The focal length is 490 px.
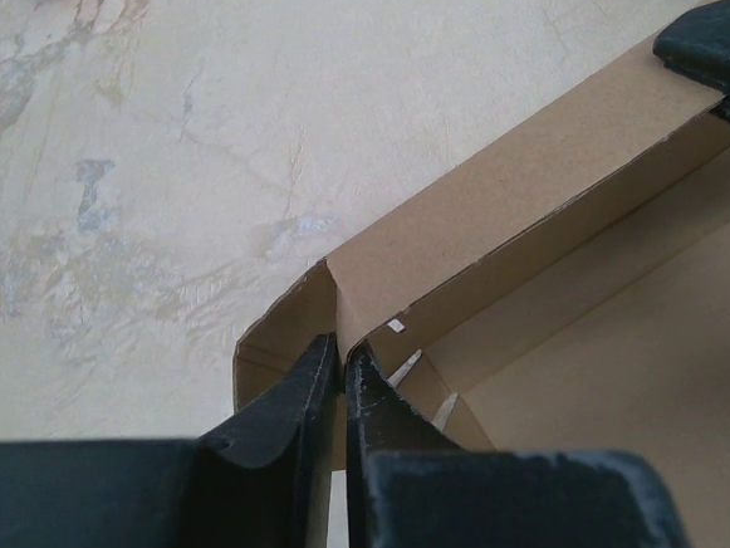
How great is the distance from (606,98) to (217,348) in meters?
0.238

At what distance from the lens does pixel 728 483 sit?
21.1cm

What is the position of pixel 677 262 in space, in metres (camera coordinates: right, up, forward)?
(0.152, 0.006, 0.234)

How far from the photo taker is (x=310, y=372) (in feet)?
0.370

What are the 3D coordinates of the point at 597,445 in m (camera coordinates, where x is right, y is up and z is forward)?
(0.109, -0.080, 0.227)

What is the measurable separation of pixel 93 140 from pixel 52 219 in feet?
0.206

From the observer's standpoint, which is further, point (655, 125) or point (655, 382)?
point (655, 382)

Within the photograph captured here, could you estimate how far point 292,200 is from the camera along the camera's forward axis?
0.975 ft

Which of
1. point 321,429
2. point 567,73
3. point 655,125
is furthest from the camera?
point 567,73

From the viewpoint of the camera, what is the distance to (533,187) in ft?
0.383

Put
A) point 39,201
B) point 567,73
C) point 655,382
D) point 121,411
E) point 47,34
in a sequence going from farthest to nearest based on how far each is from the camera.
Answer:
point 47,34, point 39,201, point 121,411, point 567,73, point 655,382

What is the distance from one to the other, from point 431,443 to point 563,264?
19.6 cm

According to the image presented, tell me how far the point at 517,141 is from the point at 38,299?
13.10 inches

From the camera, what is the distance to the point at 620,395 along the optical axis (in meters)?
0.229

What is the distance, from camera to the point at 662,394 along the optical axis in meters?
0.225

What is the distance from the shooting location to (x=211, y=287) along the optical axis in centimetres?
29.7

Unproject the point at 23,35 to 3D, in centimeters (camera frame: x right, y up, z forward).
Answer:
(-27.6, 19.2, 39.3)

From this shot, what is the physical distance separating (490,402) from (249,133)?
0.219 m

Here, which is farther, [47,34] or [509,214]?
[47,34]

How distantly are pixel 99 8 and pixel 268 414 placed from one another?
41.7 centimetres

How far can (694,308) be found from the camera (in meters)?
0.229

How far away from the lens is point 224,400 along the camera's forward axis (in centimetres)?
27.9

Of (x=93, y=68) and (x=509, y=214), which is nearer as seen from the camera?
(x=509, y=214)
